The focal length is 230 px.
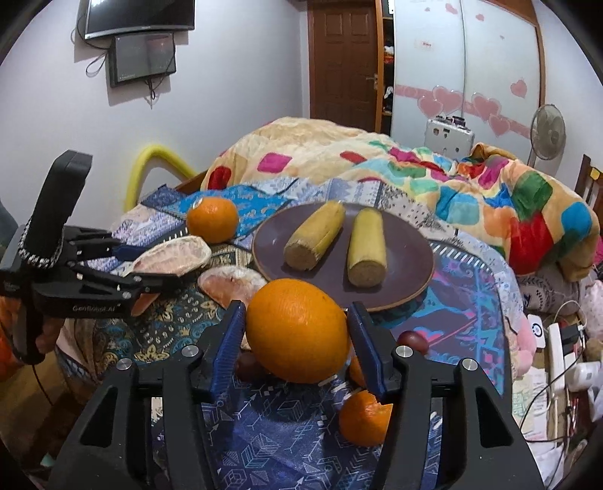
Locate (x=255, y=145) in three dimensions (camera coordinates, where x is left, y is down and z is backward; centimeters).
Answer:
(13.2, -35.2, -72.6)

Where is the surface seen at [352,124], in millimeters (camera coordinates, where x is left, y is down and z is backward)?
(-659, -1434, -2346)

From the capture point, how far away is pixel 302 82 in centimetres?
228.1

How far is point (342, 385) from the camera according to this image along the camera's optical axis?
13.8 centimetres

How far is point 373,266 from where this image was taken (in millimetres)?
190

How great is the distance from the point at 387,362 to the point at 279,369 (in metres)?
0.05

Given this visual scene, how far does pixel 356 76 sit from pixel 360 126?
60.0 cm

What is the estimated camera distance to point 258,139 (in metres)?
0.74

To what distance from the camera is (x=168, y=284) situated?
0.19 meters

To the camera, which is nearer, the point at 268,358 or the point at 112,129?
the point at 268,358

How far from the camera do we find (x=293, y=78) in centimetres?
208.8

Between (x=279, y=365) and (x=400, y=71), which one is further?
(x=400, y=71)

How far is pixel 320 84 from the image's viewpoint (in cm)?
221.9

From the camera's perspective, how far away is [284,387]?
0.451ft

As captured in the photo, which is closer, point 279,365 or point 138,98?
point 279,365

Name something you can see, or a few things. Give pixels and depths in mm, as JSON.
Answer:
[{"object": "firm orange", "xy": [298, 331], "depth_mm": 98}]

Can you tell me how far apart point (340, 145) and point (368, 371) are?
0.75 metres

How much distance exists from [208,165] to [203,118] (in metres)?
0.35
